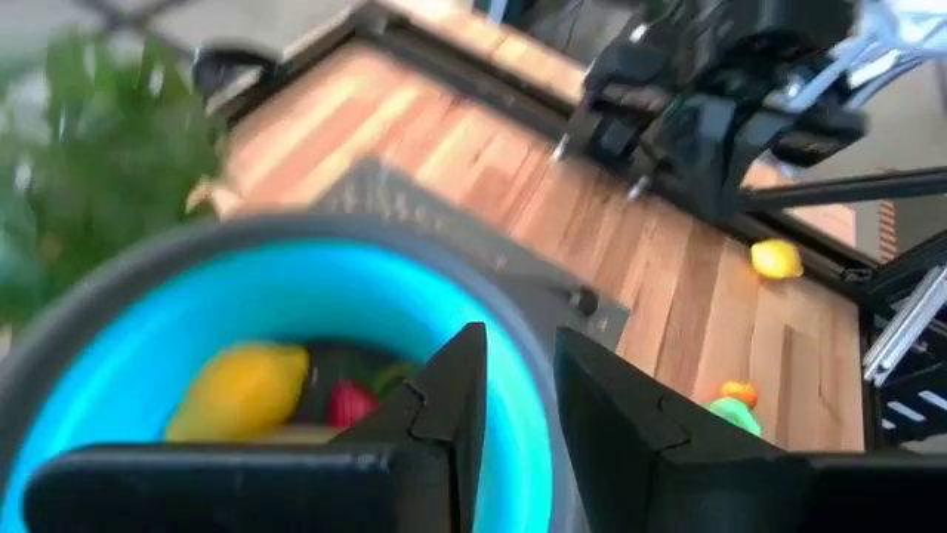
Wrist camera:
gripper has to go right for the red strawberry?
No
What is the separation between the fingertips and the orange-yellow pear-shaped toy fruit @ 244,391? Roughly is fine.
Approximately 151 mm
Distance from the jaw tips to the red strawberry along the approach axis? Roughly is fine.
Approximately 95 mm
